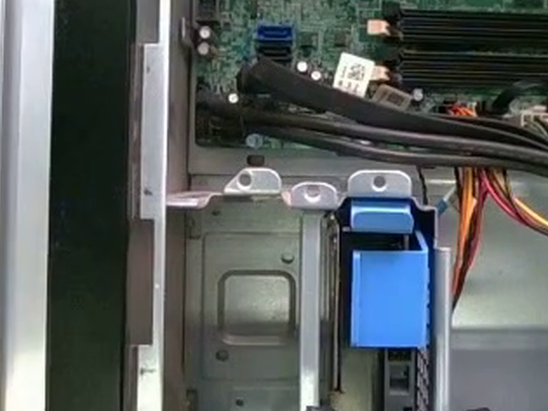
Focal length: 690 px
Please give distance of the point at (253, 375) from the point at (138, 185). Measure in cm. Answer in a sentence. Measured in 3D, the distance from the point at (253, 375) to the point at (138, 185) is 19.1 cm.
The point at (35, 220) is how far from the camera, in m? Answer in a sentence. Along the camera's viewing axis, the point at (35, 220) is 0.355 m out.
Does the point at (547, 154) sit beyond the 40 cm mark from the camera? No
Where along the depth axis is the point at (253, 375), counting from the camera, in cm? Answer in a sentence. The z-distance from the camera to the point at (253, 375) is 34.5 cm.
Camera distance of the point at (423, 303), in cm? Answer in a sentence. Seen from the camera, the point at (423, 303) lies at a depth of 18.6 cm.
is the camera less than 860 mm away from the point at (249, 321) Yes
